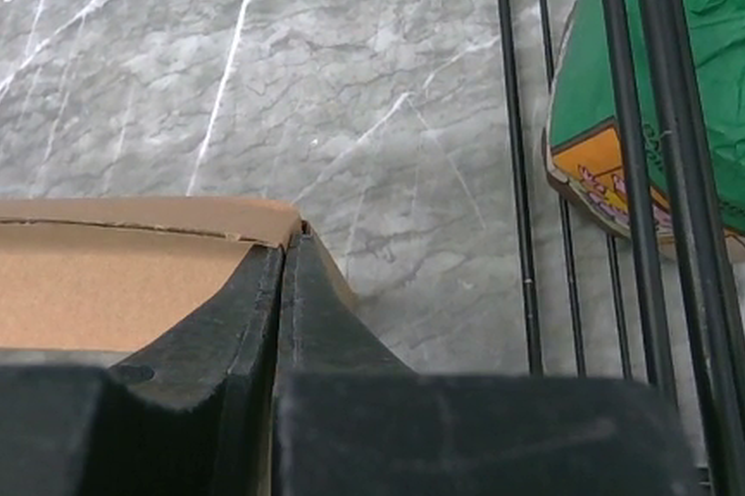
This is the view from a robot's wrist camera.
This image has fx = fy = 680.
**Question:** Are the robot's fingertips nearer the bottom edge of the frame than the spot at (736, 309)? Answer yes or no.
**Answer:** No.

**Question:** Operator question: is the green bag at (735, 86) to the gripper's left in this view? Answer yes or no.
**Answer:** No.

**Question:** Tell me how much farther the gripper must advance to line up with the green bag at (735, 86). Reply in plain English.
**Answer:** Only counting the approach direction, the green bag at (735, 86) is forward of the fingertip plane by 0.035 m.

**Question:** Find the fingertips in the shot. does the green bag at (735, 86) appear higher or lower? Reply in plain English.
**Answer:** The green bag at (735, 86) is higher in the shot.

